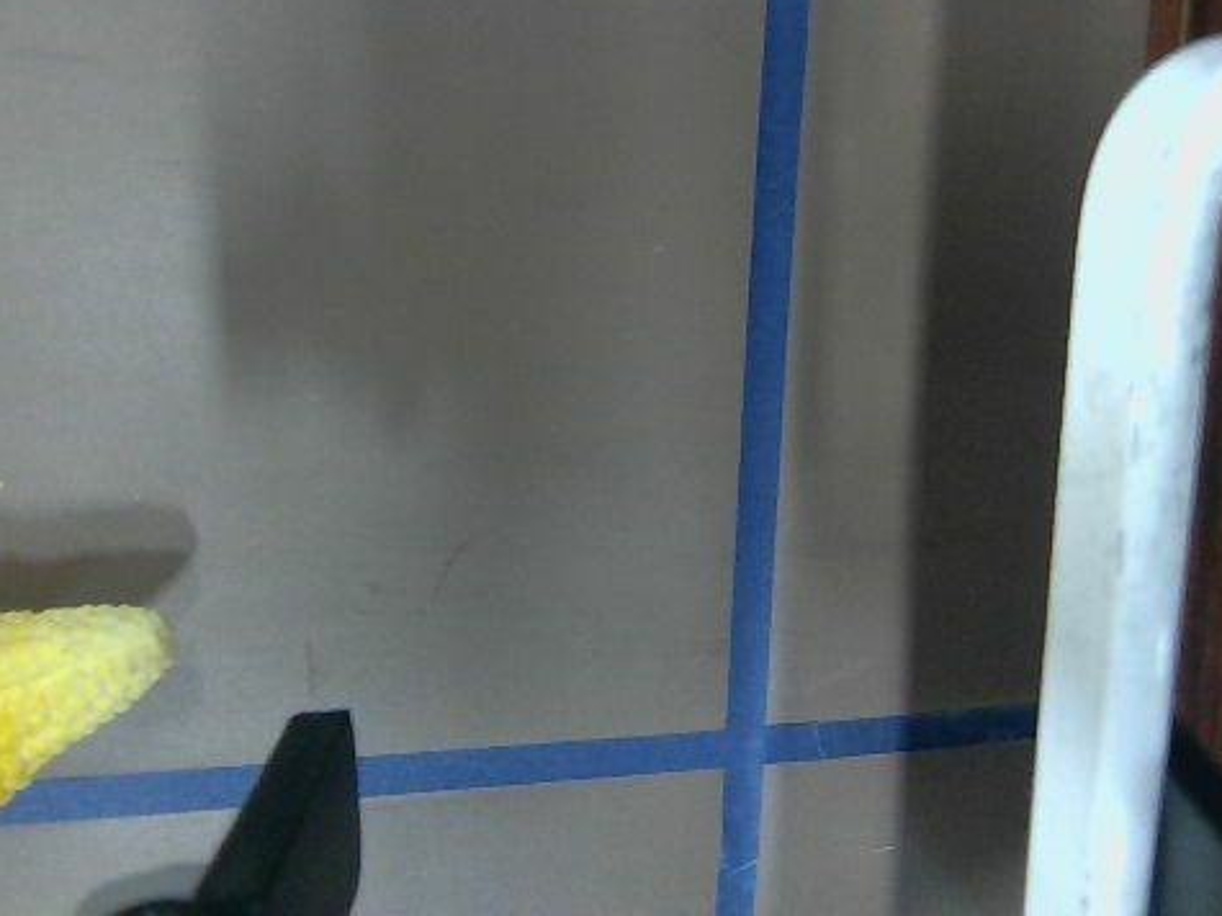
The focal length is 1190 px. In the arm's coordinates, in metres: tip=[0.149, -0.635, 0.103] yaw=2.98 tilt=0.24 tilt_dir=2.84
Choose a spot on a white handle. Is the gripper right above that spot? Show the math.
White handle: pixel (1115, 451)
Where the gripper would land: (562, 492)
Error right in the picture ≈ 0.045 m
Error up in the picture ≈ 0.040 m
Picture right, in the arm's axes = (cos(yaw), sin(yaw)) = (cos(2.98), sin(2.98)) = (-0.987, 0.161)
Picture up, in the arm's axes = (-sin(yaw), cos(yaw)) = (-0.161, -0.987)
Move = error right · picture right + error up · picture up = 0.045 · (-0.987, 0.161) + 0.040 · (-0.161, -0.987) = (-0.051, -0.032) m
Target = tip + move = (0.149, -0.635) + (-0.051, -0.032) = (0.098, -0.667) m
Distance to move = √((-0.051)² + (-0.032)²) = 0.060 m
Lined up (within 0.02 m)? 0.060 ≥ 0.02, so no
